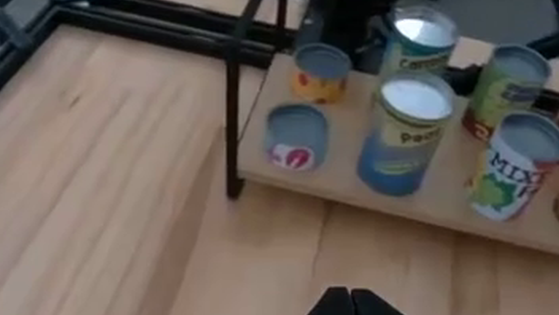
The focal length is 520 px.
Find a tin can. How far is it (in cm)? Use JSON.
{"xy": [423, 35], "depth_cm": 49.6}
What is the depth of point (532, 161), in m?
0.44
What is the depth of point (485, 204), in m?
0.49
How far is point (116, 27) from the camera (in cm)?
66.0
